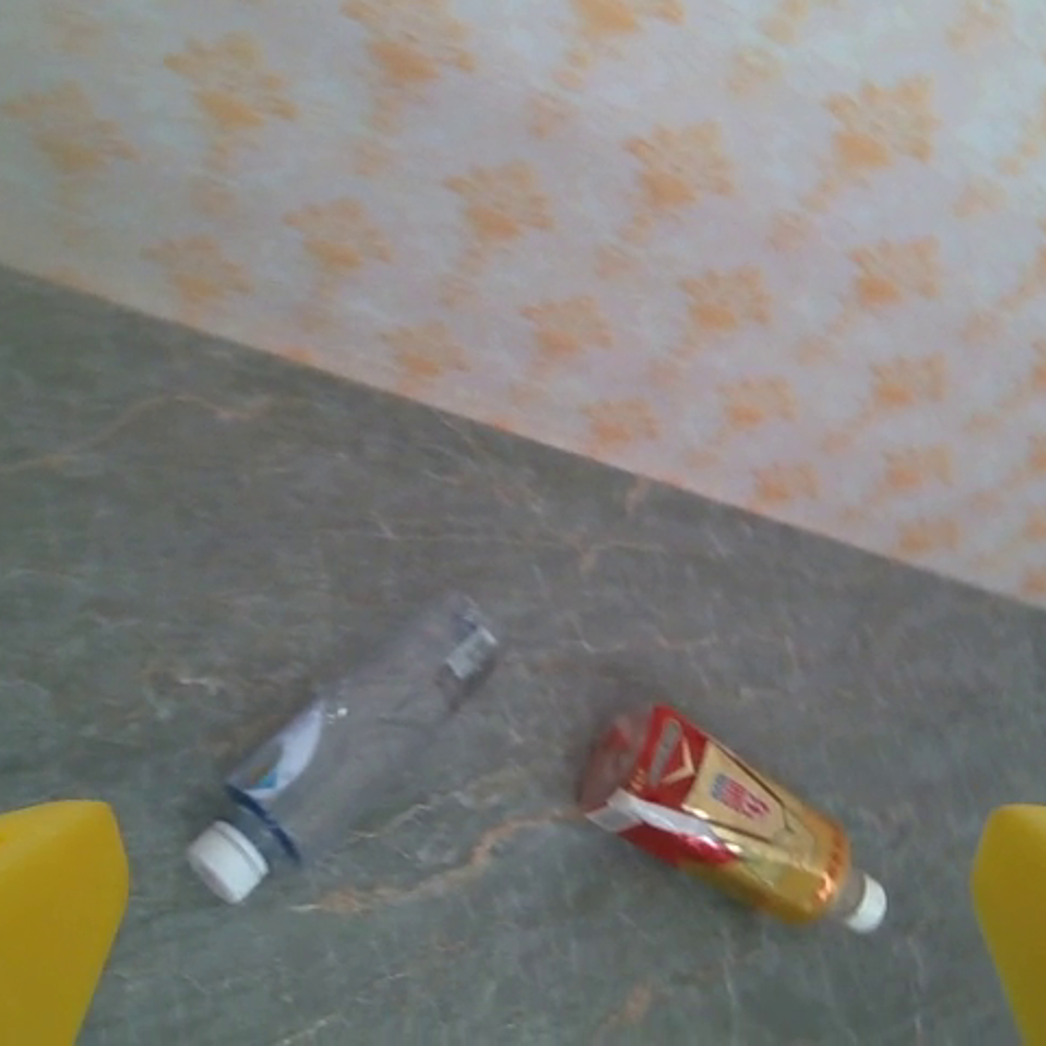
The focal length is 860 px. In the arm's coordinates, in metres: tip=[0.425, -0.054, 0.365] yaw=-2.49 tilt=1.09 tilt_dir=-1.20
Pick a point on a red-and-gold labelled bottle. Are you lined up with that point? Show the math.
Red-and-gold labelled bottle: pixel (722, 813)
Where the gripper would land if it went straight down: (170, 1008)
Gap right in the picture ≈ 0.248 m
Gap up in the picture ≈ 0.093 m
Picture right, in the arm's axes = (cos(yaw), sin(yaw)) = (cos(-2.49), sin(-2.49)) = (-0.795, -0.606)
Picture up, in the arm's axes = (-sin(yaw), cos(yaw)) = (0.606, -0.795)
Move = gap right · picture right + gap up · picture up = 0.248 · (-0.795, -0.606) + 0.093 · (0.606, -0.795) = (-0.141, -0.224) m
Target = tip + move = (0.425, -0.054) + (-0.141, -0.224) = (0.284, -0.278) m
Distance to move = √((-0.141)² + (-0.224)²) = 0.265 m
Lined up (within 0.02 m)? 0.265 ≥ 0.02, so no
